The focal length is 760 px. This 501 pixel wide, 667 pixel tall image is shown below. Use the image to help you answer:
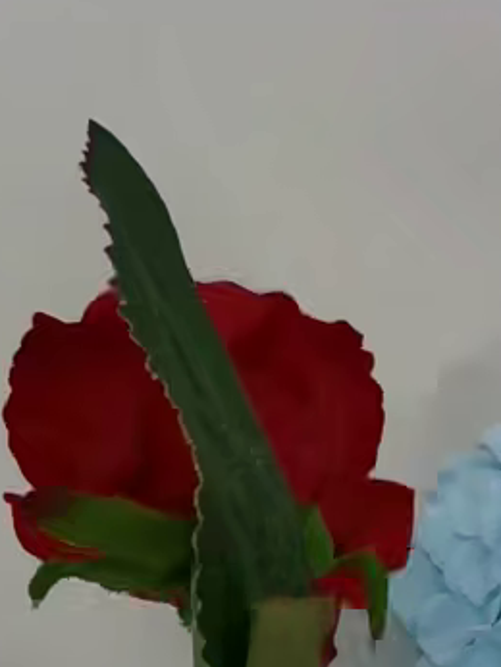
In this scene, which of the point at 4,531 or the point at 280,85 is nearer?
the point at 4,531

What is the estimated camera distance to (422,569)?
31.3cm

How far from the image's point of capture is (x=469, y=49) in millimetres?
435

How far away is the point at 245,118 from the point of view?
37.3 centimetres

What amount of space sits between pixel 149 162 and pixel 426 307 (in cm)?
14.5

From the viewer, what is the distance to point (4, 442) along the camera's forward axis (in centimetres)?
28.7

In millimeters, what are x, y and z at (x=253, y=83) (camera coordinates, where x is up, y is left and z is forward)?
(122, -1, 382)

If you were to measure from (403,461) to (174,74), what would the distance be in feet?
0.693

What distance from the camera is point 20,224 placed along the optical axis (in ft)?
1.045

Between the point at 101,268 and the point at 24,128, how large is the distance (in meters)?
0.074

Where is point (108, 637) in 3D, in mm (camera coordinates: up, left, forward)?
(-112, 52, 268)

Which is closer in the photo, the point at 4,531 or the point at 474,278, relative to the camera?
the point at 4,531

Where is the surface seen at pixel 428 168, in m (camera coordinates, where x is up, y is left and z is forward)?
(0.083, -0.090, 0.395)

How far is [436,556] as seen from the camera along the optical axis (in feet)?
1.040

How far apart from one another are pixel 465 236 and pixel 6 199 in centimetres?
22.0

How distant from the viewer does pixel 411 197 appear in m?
0.385

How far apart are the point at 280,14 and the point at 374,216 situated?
12.1 centimetres

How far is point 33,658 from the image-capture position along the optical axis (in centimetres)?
25.8

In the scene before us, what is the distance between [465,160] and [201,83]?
0.465ft

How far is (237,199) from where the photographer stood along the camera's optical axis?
1.163ft
